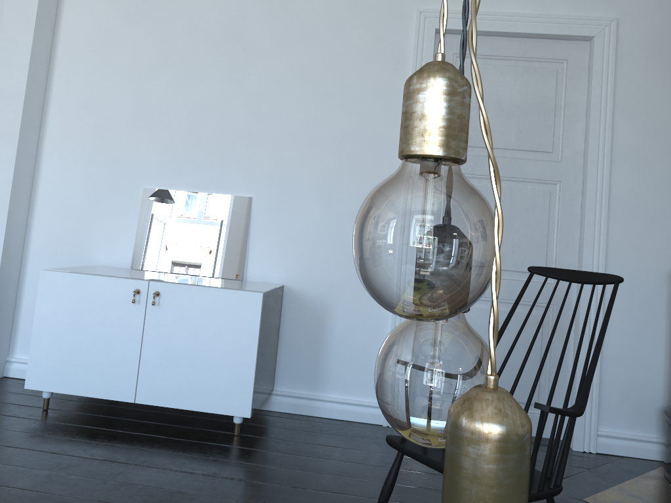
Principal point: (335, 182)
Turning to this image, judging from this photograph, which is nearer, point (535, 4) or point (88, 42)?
point (535, 4)

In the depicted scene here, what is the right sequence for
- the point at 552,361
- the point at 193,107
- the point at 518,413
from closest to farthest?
1. the point at 518,413
2. the point at 552,361
3. the point at 193,107

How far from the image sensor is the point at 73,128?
12.1ft

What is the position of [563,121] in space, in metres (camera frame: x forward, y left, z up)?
(3.44, -1.36, 0.36)

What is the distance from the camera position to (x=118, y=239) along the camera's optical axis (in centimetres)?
359

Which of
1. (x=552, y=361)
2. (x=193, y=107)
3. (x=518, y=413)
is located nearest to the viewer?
(x=518, y=413)

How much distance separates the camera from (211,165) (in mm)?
3578

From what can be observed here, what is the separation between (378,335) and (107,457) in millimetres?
1538

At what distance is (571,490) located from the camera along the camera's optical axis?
2617 millimetres

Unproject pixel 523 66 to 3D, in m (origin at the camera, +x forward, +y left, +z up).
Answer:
(3.50, -1.14, 0.70)

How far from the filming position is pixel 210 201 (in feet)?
11.6

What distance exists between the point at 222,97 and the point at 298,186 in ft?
2.46

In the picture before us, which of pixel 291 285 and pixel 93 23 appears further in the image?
pixel 93 23

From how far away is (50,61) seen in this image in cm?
377

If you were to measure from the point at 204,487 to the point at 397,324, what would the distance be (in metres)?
1.41

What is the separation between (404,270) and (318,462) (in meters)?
2.73

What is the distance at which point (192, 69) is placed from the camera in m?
3.66

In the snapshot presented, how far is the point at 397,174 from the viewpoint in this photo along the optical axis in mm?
289

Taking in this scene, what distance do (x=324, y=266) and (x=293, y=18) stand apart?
1.55 metres

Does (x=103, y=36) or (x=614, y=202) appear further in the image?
(x=103, y=36)

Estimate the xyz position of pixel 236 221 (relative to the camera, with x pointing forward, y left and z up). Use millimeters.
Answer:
(3503, 599, -237)

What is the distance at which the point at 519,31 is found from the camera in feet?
11.3

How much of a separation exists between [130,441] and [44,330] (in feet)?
2.51
